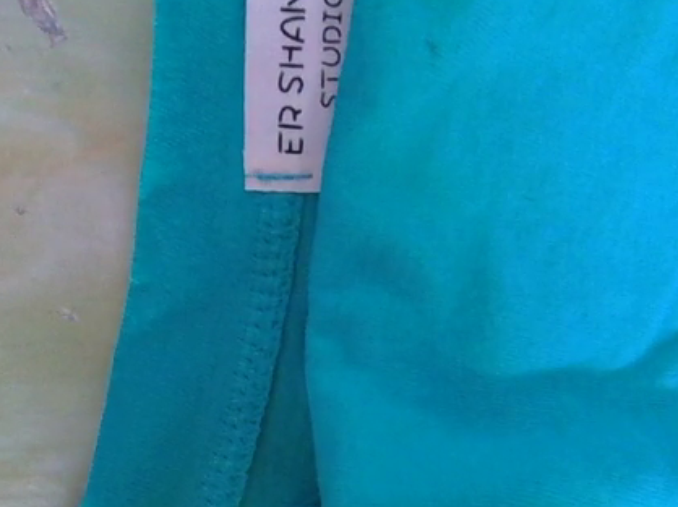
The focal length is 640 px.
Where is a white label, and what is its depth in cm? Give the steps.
Position in the image: (302, 67)
Opposite edges: (245, 71), (339, 73)
Span in pixels = sqrt((339 - 245)**2 + (73 - 71)**2) = 94 px
Real span ~ 1.3 cm
Depth = focal length * real span / span in pixels = 640 * 1.3 / 94 = 8.9 cm
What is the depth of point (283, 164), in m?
0.091
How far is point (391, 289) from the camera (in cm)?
9.5
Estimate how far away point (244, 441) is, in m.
0.096
